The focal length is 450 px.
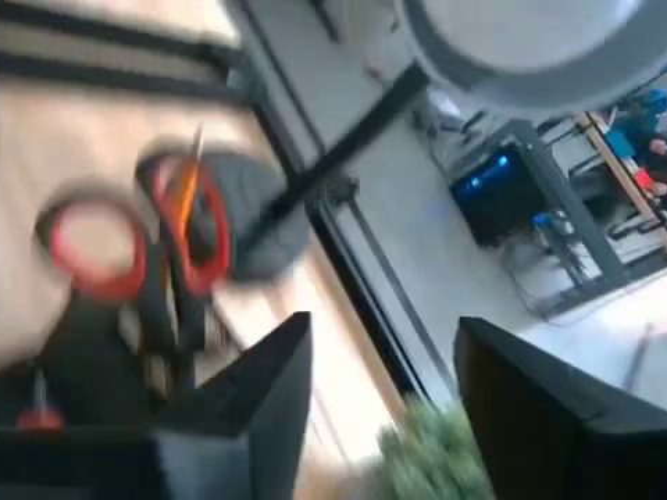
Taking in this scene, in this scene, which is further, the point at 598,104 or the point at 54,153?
the point at 54,153

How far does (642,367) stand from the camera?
299.4cm

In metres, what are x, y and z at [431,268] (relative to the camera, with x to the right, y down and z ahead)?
(0.494, 0.094, 2.260)

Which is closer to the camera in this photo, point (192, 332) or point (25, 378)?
point (192, 332)

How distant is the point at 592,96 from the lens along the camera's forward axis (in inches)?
7.29

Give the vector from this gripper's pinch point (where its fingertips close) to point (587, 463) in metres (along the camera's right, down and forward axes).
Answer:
(0.018, 0.008, -0.053)

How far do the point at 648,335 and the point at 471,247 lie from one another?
5.469 feet

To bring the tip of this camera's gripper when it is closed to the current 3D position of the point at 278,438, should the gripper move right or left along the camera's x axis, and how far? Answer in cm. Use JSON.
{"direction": "left", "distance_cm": 2.3}

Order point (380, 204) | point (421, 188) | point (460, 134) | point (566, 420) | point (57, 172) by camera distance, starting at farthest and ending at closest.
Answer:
point (460, 134)
point (421, 188)
point (380, 204)
point (57, 172)
point (566, 420)

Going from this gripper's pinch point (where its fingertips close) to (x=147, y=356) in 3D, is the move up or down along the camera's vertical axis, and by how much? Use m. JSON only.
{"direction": "down", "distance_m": 0.036}

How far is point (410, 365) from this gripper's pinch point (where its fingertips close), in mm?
329

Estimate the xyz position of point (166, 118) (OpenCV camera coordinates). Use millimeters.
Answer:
(-146, -115, 399)

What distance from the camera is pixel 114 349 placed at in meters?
0.241

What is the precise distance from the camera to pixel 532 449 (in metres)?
0.069

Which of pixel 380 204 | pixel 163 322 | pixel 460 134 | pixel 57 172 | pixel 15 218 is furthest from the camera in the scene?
pixel 460 134

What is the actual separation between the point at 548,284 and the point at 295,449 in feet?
10.631

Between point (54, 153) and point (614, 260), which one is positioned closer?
point (54, 153)

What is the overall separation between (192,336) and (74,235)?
14.3 cm

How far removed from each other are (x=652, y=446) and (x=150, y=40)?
464 millimetres

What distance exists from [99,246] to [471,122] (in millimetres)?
3239

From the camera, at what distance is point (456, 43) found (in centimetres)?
19.5

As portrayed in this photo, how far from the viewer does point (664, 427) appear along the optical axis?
4.6 cm

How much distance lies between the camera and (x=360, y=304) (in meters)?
0.428

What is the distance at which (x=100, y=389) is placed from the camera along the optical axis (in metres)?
0.231

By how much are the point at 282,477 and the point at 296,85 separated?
2.474 meters

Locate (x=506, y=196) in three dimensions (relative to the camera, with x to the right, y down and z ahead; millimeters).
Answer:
(1025, -317, 2642)

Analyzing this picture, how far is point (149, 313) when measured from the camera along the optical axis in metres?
0.210
